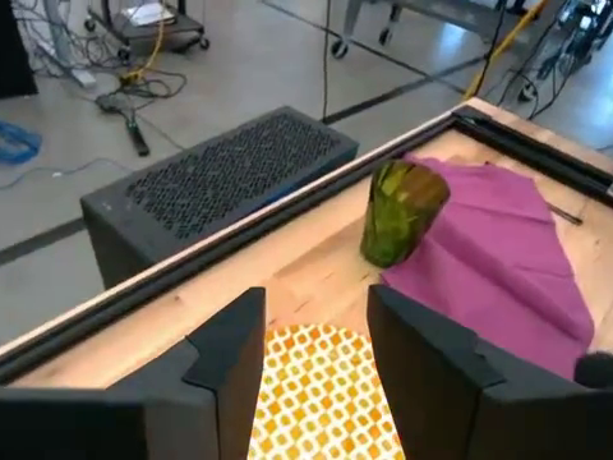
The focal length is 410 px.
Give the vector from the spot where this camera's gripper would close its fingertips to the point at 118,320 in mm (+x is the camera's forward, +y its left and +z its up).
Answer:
(308, 200, -74)

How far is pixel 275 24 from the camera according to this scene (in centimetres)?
326.0

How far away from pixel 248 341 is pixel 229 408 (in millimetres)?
14

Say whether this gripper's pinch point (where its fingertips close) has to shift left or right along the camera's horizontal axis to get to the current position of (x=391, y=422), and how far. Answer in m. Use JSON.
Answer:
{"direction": "right", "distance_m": 0.075}

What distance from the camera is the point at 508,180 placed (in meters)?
0.70

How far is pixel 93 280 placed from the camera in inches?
50.66

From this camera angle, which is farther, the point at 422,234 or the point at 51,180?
the point at 51,180

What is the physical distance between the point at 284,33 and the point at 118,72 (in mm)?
1365

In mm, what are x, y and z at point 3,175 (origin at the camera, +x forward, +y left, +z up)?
(1567, 1208, 216)

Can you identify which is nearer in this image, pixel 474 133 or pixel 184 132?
pixel 474 133

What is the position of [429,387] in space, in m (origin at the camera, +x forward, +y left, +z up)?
(0.074, -0.022, -0.028)

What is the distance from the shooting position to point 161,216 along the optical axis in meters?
0.74

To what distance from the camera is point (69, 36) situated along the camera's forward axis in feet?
7.62

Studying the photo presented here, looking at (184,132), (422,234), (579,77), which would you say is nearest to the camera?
(422,234)

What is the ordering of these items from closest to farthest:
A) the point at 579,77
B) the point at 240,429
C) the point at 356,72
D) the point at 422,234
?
1. the point at 240,429
2. the point at 422,234
3. the point at 356,72
4. the point at 579,77

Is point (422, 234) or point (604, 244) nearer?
point (422, 234)

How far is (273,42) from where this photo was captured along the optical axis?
2997mm

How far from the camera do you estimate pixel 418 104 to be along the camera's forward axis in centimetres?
261.4

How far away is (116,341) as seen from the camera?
0.40 m

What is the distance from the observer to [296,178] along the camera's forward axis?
2.897 feet

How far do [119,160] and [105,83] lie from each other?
75.8cm

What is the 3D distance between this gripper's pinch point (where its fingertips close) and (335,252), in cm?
42.9

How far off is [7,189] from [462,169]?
64.30 inches

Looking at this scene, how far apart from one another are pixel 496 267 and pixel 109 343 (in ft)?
1.53

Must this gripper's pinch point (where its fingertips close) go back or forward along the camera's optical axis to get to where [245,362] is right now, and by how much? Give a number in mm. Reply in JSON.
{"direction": "back", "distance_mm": 35}

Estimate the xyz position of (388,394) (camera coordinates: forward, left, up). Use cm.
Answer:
(9.3, -1.8, -3.7)

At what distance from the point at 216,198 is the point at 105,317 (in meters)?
0.42
